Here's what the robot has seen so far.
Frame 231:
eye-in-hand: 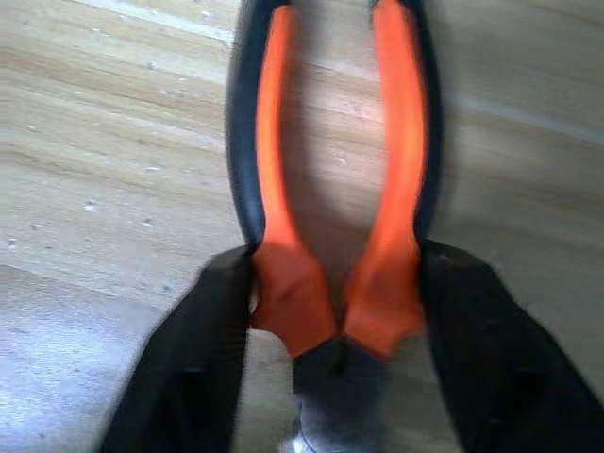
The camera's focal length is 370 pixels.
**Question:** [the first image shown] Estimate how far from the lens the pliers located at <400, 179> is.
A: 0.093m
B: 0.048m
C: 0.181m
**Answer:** A

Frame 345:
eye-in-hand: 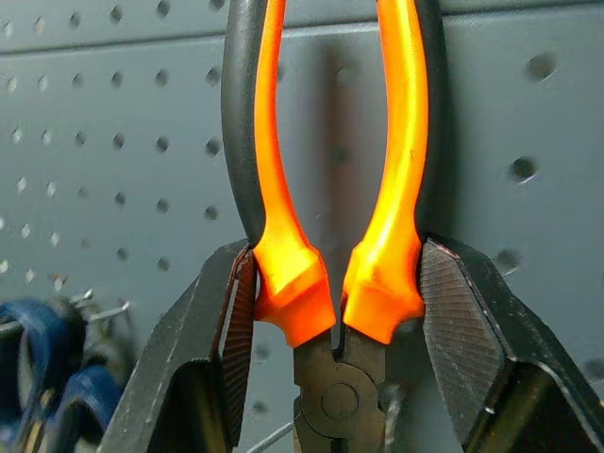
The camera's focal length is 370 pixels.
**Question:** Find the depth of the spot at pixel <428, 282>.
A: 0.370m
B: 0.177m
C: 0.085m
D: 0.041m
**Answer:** C

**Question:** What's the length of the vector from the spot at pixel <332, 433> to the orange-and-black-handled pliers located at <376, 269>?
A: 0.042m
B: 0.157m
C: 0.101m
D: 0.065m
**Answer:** A

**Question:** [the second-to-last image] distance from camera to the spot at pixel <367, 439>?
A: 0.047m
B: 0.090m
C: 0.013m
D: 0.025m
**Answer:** B

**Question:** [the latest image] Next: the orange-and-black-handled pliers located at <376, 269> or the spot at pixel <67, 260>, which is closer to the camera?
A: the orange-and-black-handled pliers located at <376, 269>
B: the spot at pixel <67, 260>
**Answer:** A

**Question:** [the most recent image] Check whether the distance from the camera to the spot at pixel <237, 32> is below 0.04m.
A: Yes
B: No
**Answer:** B

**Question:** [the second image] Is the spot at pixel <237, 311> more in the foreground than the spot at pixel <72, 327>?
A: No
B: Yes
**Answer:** B

